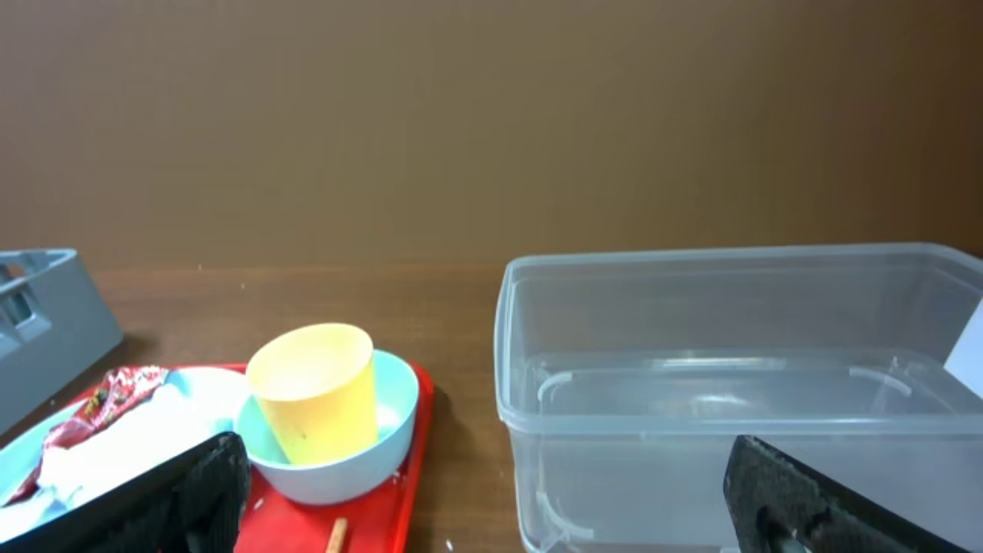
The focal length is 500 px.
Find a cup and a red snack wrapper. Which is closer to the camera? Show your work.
Cup: at (309, 370), depth ≈ 31.2 cm
Red snack wrapper: at (128, 384), depth ≈ 40.1 cm
Depths: 31.2 < 40.1
Answer: cup
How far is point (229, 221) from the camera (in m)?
0.66
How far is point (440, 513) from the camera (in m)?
0.31
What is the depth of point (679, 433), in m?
0.22
